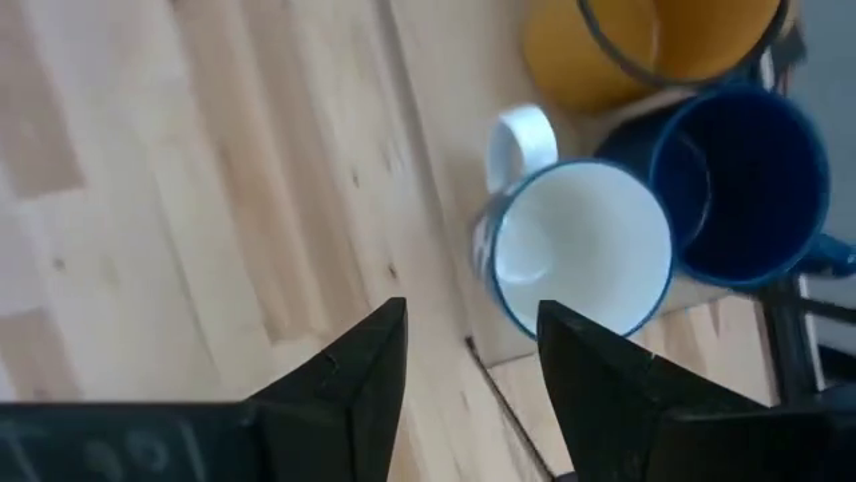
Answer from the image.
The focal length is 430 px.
Please report the left/right offset of the dark blue mug seen at (742, 188) from the gripper. In cm, please. Round it. Use a full sentence.
Answer: Seen from the wrist camera, the dark blue mug seen at (742, 188) is offset from the fingertips by 18 cm right.
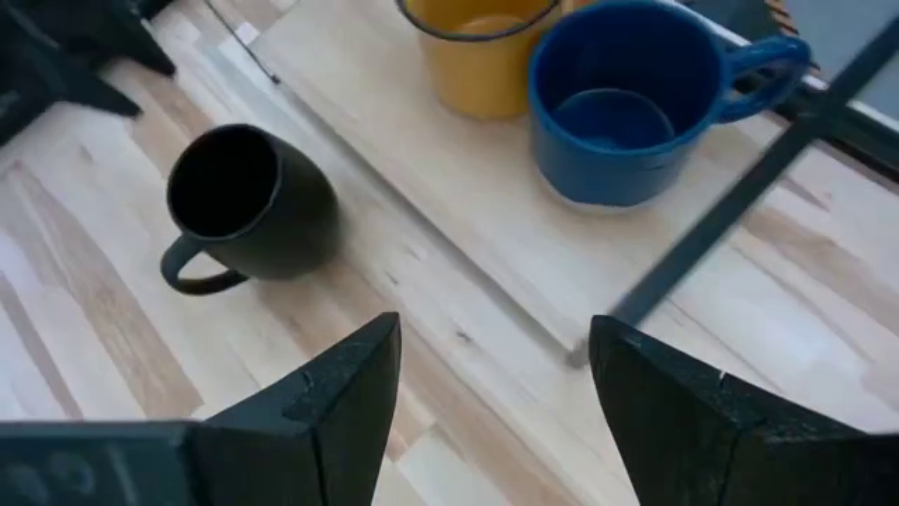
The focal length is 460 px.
Please report the left/right offset of the blue mug seen at (634, 97) from the gripper. In cm, please. Round it. Use a full sentence.
Answer: Seen from the wrist camera, the blue mug seen at (634, 97) is offset from the fingertips by 12 cm right.
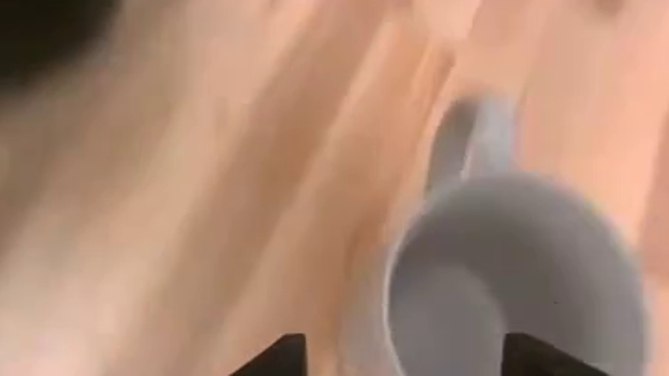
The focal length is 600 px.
Please report the left/right offset of the mug seen at (514, 315) from the gripper. In cm, please. Round it. Use a full sentence.
Answer: Seen from the wrist camera, the mug seen at (514, 315) is offset from the fingertips by 7 cm right.
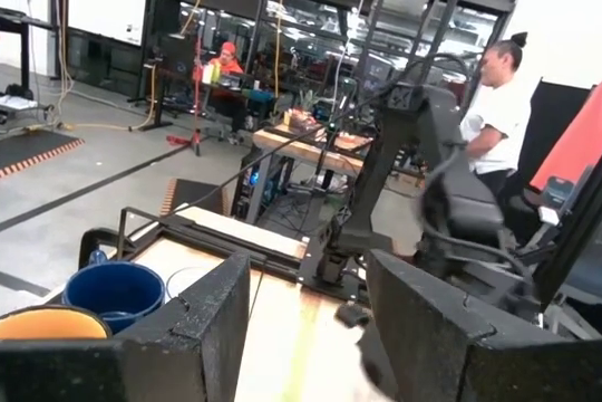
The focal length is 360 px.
Please report the left/right offset of the blue mug seen at (116, 293) from the gripper. In cm, please. Round it. Use a full sentence.
Answer: Seen from the wrist camera, the blue mug seen at (116, 293) is offset from the fingertips by 21 cm left.
